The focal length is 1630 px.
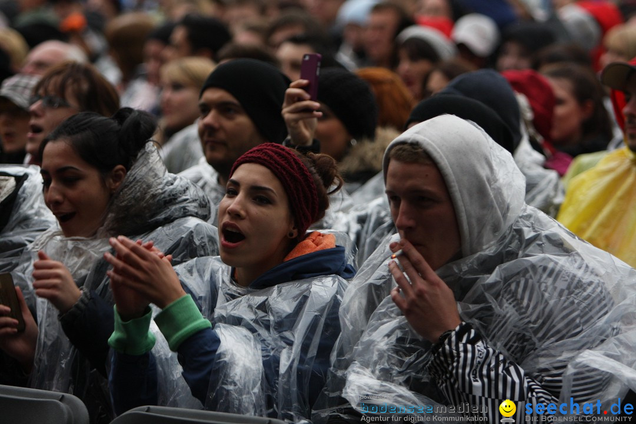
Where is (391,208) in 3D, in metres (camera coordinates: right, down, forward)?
(0.25, -0.01, 5.52)

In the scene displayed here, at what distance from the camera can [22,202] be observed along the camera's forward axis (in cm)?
770

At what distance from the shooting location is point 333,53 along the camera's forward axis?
11.8 metres

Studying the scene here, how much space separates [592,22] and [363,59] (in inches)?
95.6

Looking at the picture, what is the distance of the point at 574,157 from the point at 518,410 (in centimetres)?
646

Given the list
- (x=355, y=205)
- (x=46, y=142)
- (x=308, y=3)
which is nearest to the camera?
(x=46, y=142)

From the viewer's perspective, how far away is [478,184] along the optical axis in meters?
5.32

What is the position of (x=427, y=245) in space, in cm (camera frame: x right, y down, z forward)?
(36, 11, 533)

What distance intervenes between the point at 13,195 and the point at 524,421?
357 centimetres

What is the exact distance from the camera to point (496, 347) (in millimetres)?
5141

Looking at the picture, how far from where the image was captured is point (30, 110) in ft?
28.9

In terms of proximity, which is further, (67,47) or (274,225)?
(67,47)

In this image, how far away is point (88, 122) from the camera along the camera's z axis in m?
6.91

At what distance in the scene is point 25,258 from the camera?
281 inches

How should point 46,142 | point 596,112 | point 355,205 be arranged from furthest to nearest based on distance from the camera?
point 596,112 > point 355,205 > point 46,142

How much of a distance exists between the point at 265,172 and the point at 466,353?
4.54 feet

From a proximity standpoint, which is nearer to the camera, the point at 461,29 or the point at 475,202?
the point at 475,202

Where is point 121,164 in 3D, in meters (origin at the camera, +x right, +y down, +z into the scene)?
(-0.84, -0.20, 6.94)

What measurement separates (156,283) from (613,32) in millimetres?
9292

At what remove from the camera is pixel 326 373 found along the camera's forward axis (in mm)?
5496

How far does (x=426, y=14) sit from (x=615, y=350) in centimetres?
1303

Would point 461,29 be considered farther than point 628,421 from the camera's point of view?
Yes

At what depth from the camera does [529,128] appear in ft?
32.3
